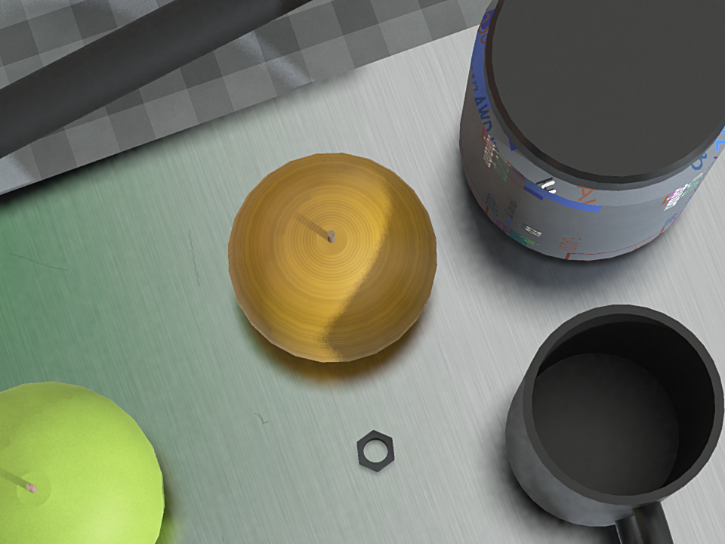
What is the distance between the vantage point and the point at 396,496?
89.4 centimetres

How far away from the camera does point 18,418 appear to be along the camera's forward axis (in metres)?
0.831

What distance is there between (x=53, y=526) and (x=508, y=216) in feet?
0.632

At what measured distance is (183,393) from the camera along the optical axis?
90.0 cm

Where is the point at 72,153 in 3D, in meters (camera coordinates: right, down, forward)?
(-0.107, -0.043, 0.916)

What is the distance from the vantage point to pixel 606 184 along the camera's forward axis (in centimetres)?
79.0

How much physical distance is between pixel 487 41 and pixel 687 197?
102mm

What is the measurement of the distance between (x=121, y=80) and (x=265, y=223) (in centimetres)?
7.2

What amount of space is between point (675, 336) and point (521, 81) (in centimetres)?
10.0

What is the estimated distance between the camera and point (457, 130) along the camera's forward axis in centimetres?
91.7

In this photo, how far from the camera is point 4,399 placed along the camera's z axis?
0.843m

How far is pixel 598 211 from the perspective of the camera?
81.4cm

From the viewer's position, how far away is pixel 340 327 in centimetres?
84.8

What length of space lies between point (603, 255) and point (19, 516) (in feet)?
0.754

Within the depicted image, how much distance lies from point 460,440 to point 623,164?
153 mm

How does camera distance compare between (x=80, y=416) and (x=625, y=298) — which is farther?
(x=625, y=298)

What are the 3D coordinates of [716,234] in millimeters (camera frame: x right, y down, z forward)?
(129, -14, 911)

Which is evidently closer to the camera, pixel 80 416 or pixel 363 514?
pixel 80 416

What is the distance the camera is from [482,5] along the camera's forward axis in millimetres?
926

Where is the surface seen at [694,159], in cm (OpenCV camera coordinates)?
(10.6, -3.6, 79.3)
